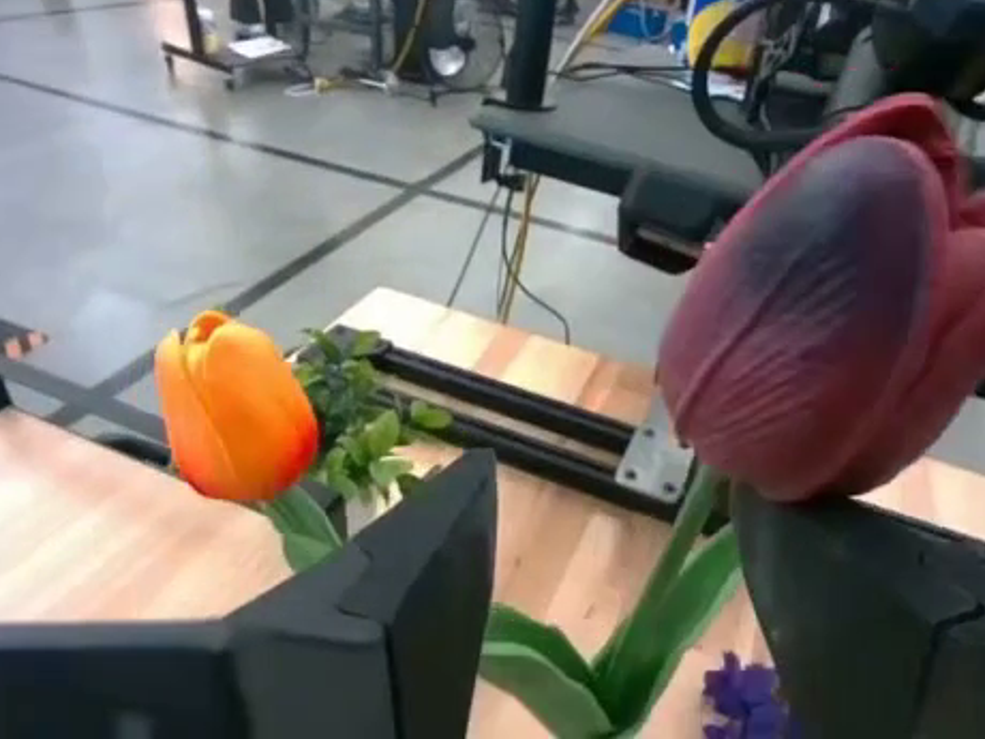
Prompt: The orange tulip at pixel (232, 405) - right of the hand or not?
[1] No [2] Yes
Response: [1] No

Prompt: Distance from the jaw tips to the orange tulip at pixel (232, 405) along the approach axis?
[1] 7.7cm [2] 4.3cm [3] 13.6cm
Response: [2] 4.3cm

